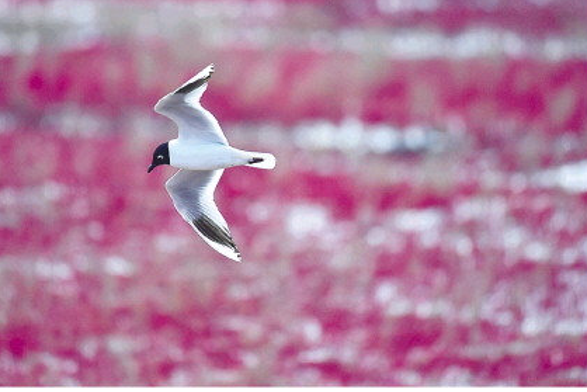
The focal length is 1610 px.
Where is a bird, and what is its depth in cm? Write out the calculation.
Location: (201, 162)
Edge pixels: (186, 82), (221, 253)
Size in the image = √((221 − 186)² + (253 − 82)²) = 175 px
Physical size ≈ 44.0 cm
Depth = focal length × physical size / size in the image = 1610 × 44.0 / 175 = 404.8 cm
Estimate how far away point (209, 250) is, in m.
4.04
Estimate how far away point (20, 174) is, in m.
4.05
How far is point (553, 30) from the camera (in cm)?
404.1
